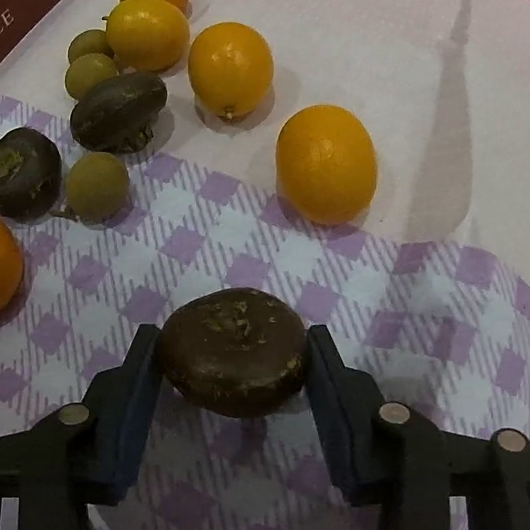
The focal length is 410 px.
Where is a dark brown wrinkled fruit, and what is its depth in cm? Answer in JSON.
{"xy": [234, 352], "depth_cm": 9.9}
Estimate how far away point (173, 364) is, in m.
0.102
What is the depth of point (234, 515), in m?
0.100
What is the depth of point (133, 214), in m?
0.153
